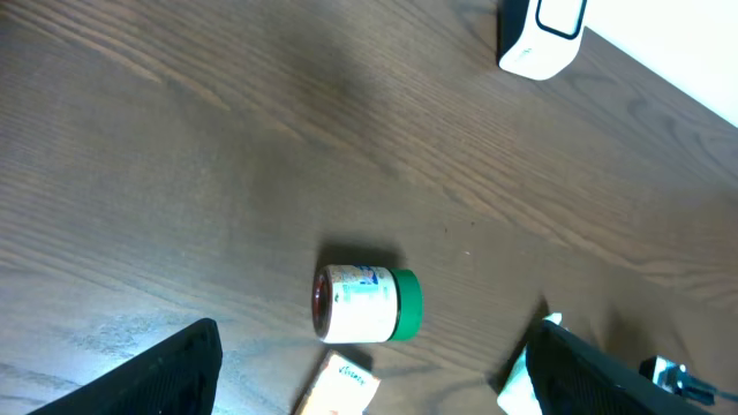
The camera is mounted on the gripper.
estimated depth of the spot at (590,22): 56.6 centimetres
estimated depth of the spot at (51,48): 30.3 centimetres
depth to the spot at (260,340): 33.5 centimetres
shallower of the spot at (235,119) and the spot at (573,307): the spot at (235,119)
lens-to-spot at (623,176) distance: 56.0 centimetres
